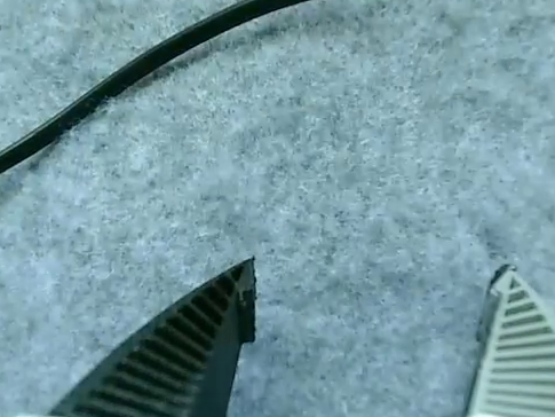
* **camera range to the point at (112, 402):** 86 millimetres
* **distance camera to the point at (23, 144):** 144 millimetres
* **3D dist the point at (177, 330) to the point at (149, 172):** 52 millimetres
